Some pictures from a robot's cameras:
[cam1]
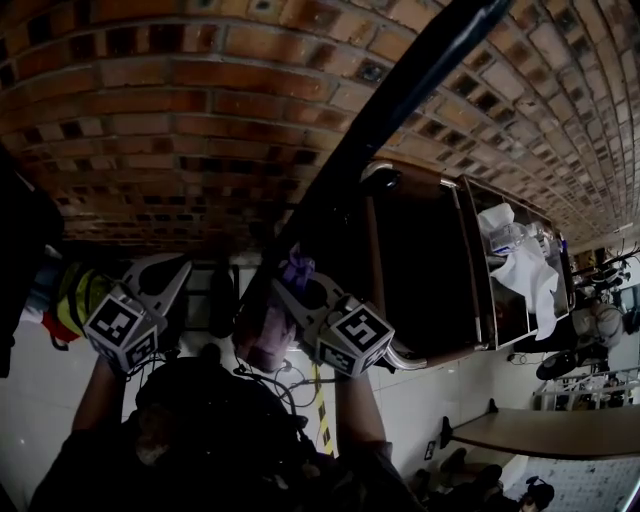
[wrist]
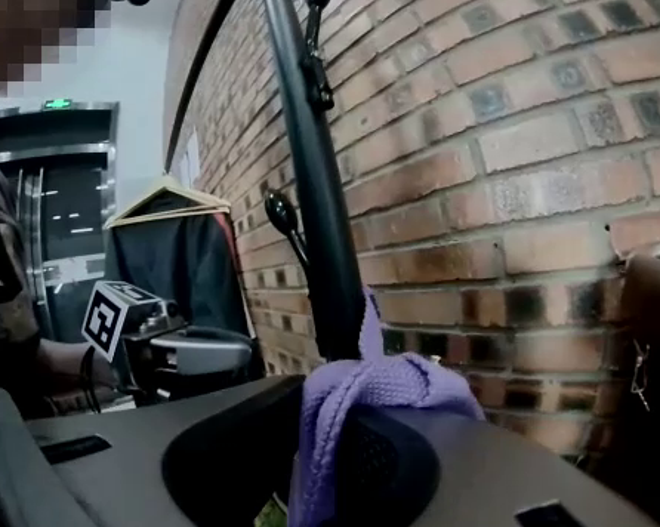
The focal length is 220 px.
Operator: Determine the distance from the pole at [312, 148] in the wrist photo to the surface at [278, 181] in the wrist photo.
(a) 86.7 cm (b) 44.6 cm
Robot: (b)
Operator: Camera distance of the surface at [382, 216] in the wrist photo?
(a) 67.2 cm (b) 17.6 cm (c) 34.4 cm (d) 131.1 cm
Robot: (c)
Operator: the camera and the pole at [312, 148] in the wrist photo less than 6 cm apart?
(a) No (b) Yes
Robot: (a)
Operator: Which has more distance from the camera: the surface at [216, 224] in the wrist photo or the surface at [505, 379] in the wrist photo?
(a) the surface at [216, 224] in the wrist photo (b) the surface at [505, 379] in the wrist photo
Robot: (a)
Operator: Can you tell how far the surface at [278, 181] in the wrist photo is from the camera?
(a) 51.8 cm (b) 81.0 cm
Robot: (a)
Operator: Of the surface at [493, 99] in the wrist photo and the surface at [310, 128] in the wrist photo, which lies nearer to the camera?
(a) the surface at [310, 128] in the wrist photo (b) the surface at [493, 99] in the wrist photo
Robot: (a)
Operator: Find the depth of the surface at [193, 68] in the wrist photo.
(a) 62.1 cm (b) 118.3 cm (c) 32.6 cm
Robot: (c)
